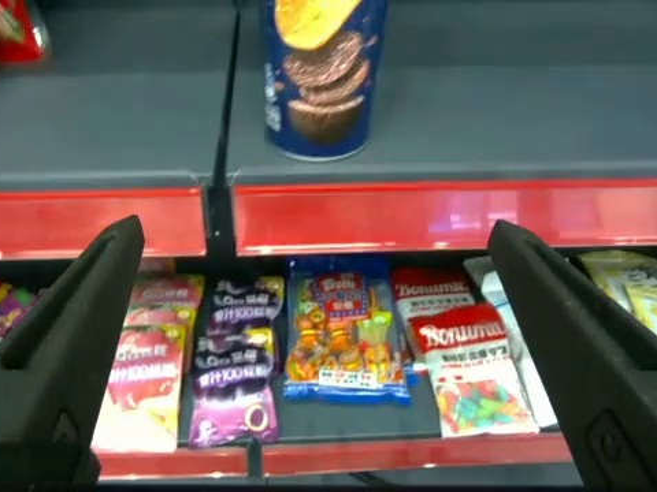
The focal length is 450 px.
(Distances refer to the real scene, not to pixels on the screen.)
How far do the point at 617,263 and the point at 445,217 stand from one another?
2.140 feet

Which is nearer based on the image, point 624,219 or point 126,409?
point 624,219

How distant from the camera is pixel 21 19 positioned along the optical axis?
1.116 feet

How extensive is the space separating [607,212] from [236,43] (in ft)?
1.027

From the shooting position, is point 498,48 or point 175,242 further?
point 498,48

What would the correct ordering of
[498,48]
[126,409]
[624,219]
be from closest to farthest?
[624,219], [498,48], [126,409]

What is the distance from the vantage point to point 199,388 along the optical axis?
1.860ft

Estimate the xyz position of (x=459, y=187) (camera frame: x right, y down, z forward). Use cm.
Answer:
(7.3, -3.3, 26.4)

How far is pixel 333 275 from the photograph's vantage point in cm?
68.5

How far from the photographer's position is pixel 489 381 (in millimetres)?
603

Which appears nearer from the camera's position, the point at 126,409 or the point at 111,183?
the point at 111,183

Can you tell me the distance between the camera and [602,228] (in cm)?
28.3

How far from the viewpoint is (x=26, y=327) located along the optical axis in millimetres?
78

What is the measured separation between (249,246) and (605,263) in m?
0.717

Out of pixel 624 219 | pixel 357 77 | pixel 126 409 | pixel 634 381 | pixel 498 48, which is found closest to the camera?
pixel 634 381

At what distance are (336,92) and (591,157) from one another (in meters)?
0.159

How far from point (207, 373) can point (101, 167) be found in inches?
15.53

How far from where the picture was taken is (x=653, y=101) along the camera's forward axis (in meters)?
0.340

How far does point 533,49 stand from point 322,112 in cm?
25.0

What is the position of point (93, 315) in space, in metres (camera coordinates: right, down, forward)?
(-0.049, 0.014, 0.088)

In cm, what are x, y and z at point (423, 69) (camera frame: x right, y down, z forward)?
(7.3, -13.8, 36.1)

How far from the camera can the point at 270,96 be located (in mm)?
253

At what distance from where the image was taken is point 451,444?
1.888 feet
